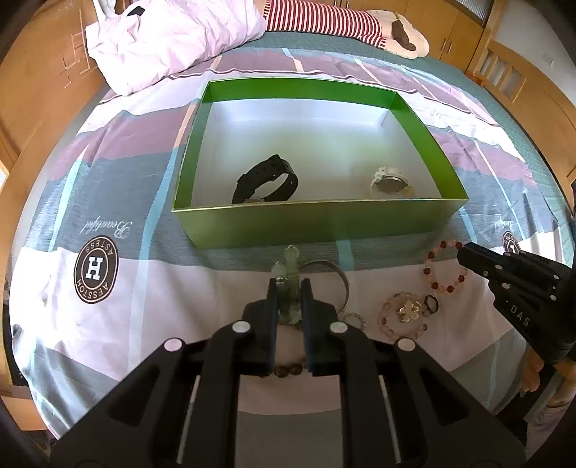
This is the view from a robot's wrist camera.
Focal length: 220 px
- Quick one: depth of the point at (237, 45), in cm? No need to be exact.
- ~48 cm.
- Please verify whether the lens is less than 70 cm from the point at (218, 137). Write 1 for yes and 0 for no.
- 1
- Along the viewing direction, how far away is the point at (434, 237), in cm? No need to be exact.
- ~23 cm.
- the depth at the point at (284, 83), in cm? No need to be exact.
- ~25 cm.
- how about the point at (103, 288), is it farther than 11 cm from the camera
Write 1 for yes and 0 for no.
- 1
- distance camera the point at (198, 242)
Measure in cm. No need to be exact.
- ~19 cm.
